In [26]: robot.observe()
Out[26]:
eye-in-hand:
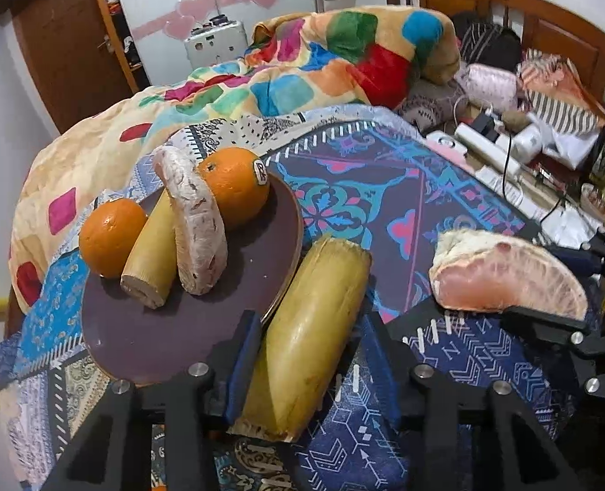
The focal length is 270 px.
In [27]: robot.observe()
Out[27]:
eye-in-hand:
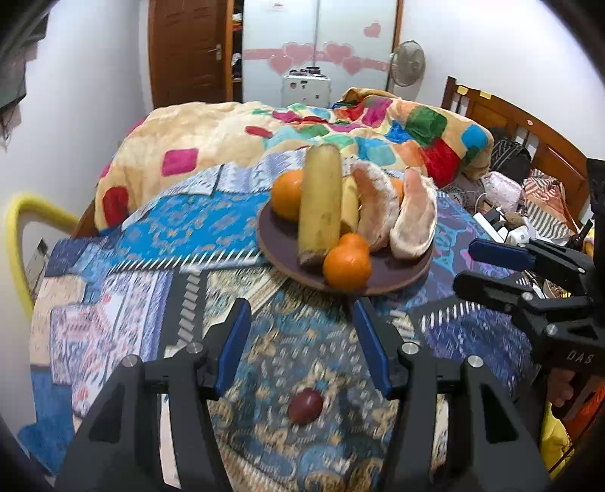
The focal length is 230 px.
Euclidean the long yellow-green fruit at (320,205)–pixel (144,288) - 18.9 centimetres
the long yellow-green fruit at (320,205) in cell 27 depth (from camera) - 18.9 centimetres
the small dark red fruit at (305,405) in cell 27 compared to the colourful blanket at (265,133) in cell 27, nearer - The small dark red fruit
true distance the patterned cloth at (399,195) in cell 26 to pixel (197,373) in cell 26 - 18.0 centimetres
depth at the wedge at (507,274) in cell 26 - 12.0 centimetres
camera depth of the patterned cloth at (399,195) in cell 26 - 19.6 centimetres
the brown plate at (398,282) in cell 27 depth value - 18.6 centimetres
